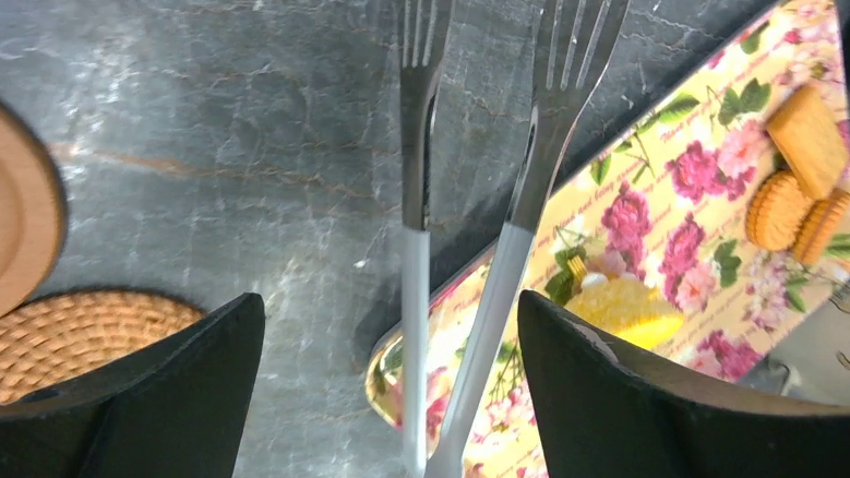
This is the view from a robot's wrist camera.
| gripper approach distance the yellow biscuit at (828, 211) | 10.4 cm. |
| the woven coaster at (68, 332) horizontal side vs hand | Left. |
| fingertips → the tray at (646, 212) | 17.1 cm. |
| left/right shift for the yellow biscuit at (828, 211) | Right 25.2 cm. |
